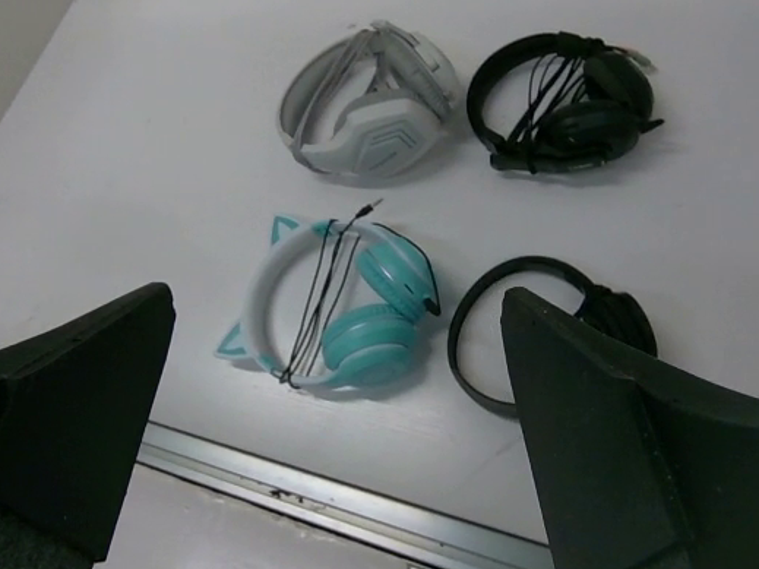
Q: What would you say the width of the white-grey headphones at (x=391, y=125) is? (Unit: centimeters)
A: 19.5
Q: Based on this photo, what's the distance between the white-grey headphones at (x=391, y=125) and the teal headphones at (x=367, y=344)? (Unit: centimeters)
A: 22.2
